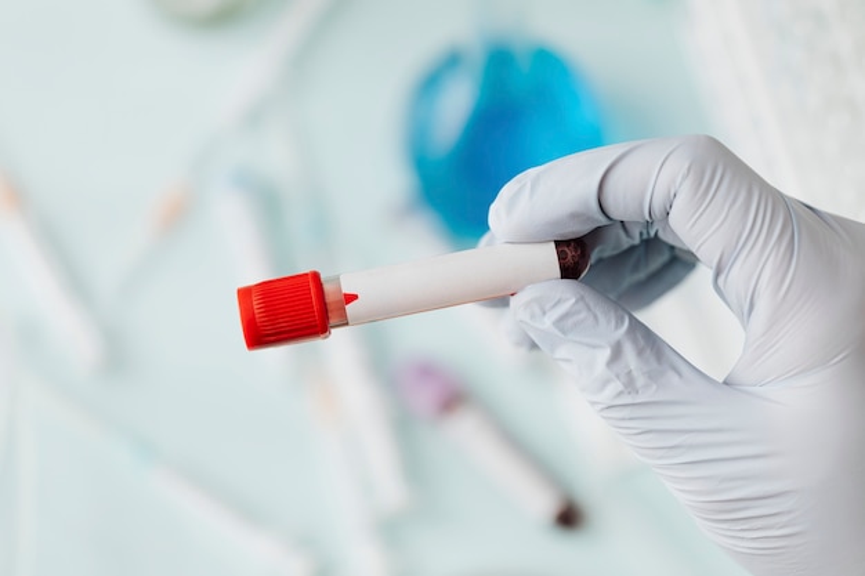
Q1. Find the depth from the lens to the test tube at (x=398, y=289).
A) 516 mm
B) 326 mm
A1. B

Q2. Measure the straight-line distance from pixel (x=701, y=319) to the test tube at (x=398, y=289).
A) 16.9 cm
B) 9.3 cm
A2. A

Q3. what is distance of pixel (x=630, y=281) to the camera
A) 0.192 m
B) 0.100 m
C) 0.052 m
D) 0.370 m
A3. D

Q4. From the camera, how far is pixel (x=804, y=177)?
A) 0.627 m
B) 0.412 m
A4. B

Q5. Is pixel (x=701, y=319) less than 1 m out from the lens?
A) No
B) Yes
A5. B

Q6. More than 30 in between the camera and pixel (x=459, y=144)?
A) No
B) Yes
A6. A

